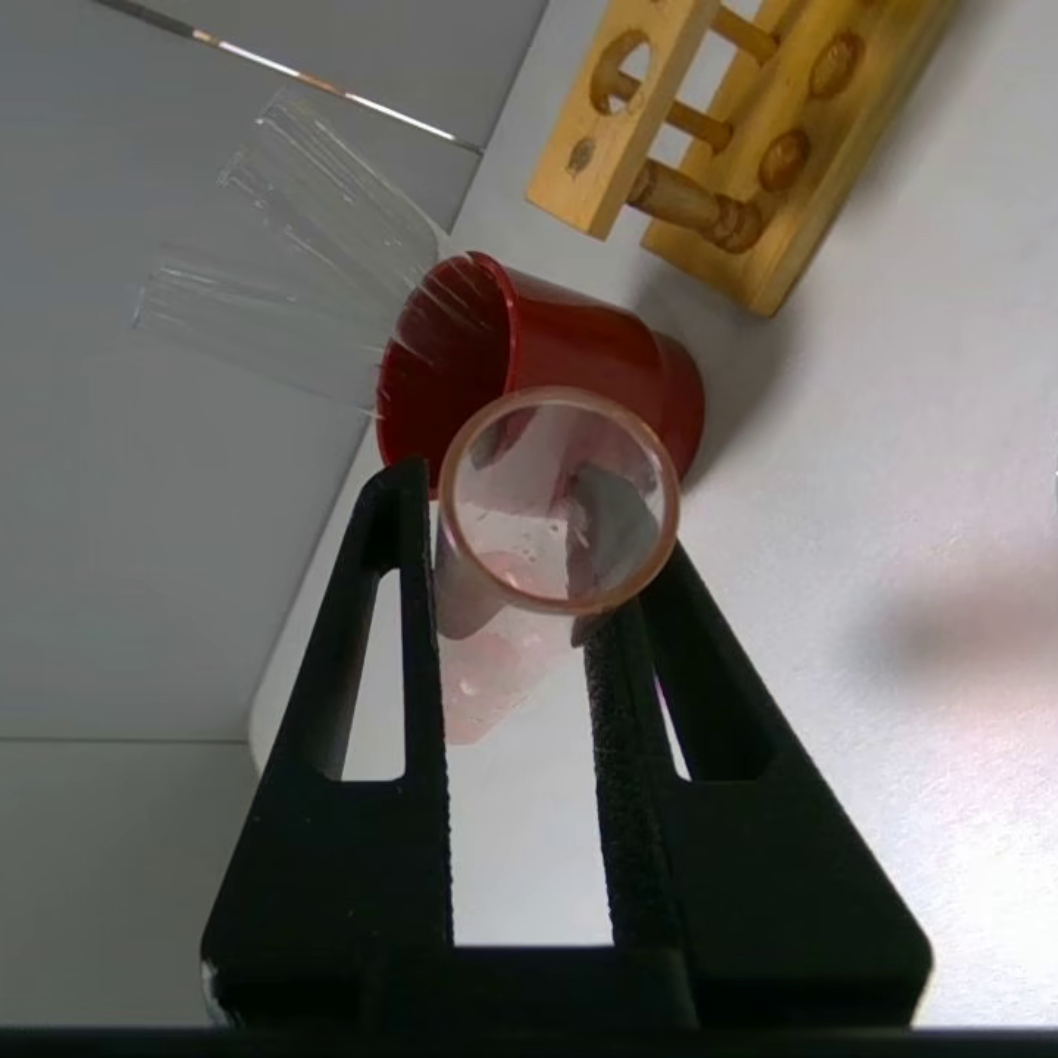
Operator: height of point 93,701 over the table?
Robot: 0.102 meters
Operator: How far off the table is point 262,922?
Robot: 0.223 meters
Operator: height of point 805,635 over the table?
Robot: 0.000 meters
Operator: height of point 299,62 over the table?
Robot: 0.104 meters
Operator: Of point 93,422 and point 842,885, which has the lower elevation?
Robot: Point 93,422
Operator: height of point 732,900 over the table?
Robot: 0.194 meters
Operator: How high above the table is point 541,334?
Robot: 0.081 meters
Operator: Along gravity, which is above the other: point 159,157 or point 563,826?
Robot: Point 159,157
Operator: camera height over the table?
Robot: 0.255 meters
